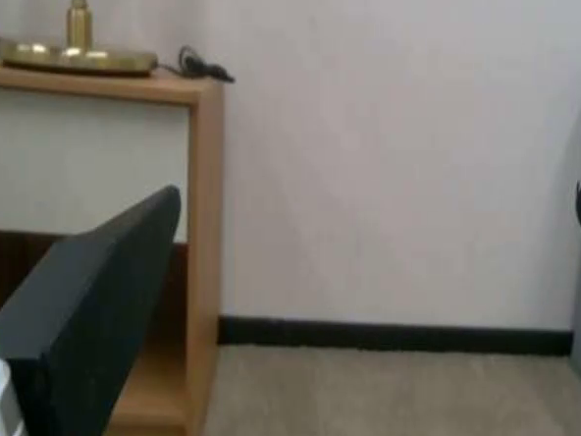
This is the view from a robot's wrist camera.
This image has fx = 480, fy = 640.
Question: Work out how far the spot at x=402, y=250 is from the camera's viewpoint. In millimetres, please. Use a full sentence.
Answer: The spot at x=402, y=250 is at a depth of 1063mm.

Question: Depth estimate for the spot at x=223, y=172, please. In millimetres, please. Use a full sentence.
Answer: From the viewpoint of this photo, the spot at x=223, y=172 is 1018mm away.

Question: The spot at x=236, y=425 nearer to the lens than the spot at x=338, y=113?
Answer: Yes

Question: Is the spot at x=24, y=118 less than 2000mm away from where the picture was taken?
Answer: Yes

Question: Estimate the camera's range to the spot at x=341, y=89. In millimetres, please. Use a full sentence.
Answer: The distance from the camera to the spot at x=341, y=89 is 993mm.

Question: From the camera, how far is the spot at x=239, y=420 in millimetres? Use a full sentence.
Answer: Seen from the camera, the spot at x=239, y=420 lies at a depth of 873mm.

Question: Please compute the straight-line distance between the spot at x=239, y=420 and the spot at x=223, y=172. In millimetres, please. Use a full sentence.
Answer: The direct distance between the spot at x=239, y=420 and the spot at x=223, y=172 works out to 374mm.

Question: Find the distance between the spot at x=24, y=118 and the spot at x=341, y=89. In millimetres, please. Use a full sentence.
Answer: The distance of the spot at x=24, y=118 from the spot at x=341, y=89 is about 573mm.

